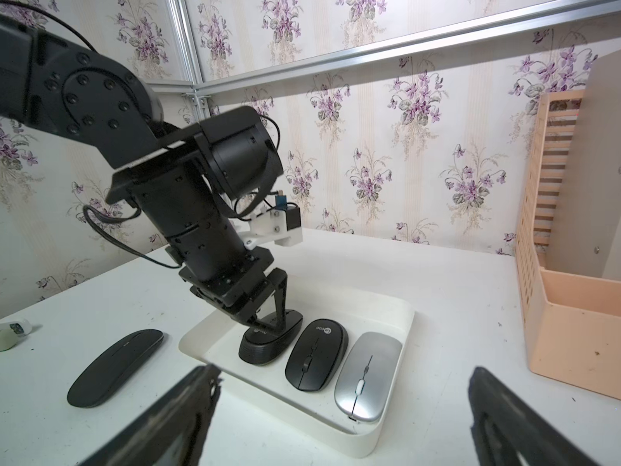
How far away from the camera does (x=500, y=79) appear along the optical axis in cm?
44.0

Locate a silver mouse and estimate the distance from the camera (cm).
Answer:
[366, 375], 28.4 cm

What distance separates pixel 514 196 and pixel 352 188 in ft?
1.15

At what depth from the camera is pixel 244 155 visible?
25.0 centimetres

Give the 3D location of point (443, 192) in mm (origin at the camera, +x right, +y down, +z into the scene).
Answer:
(294, -84, 551)

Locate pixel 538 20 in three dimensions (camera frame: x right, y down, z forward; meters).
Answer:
(0.348, -0.302, 0.366)

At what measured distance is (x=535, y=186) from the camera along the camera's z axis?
1.205 ft

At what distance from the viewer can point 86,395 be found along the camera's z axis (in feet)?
1.10

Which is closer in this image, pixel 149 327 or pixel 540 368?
pixel 540 368

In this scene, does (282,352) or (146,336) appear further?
(146,336)

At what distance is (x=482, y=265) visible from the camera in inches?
18.52

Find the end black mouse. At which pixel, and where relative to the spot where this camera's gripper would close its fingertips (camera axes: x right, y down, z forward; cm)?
[269, 338], offset (-6.1, 7.9, 25.6)

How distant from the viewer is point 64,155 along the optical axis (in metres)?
0.63

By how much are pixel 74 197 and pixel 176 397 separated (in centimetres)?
77.1

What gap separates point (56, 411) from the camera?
1.108 ft

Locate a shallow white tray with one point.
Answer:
(406, 322)

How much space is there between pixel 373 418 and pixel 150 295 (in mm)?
477

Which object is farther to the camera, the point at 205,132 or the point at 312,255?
the point at 312,255

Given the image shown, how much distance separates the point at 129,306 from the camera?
1.695 ft

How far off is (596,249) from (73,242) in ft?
3.16
